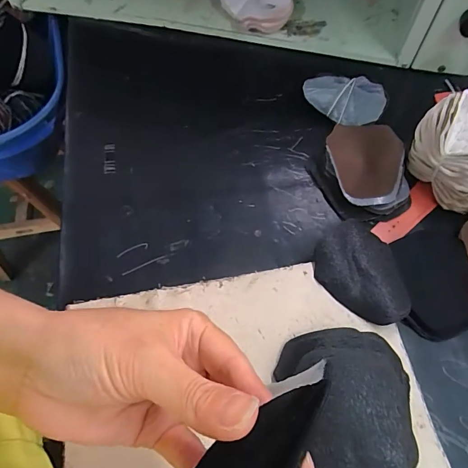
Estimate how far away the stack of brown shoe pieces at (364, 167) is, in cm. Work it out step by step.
Edges: (306, 168), (404, 168)
Real size ~ 11.5 cm
Size in the image = 404 - 306 = 98 px
Focal length ~ 360 px
Depth = focal length * real size / size in the image = 360 * 11.5 / 98 = 42.2 cm
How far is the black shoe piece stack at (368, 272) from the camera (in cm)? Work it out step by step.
Edges: (322, 238), (408, 313)
Real size ~ 11.3 cm
Size in the image = sqrt((408 - 322)**2 + (313 - 238)**2) = 114 px
Depth = focal length * real size / size in the image = 360 * 11.3 / 114 = 35.7 cm
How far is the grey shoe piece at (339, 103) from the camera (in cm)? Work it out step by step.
Edges: (304, 98), (387, 100)
Real size ~ 10.4 cm
Size in the image = sqrt((387 - 304)**2 + (100 - 98)**2) = 83 px
Depth = focal length * real size / size in the image = 360 * 10.4 / 83 = 45.1 cm
